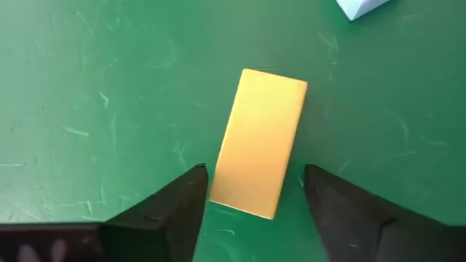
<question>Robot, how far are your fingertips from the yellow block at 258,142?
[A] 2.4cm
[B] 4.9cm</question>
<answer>[A]</answer>
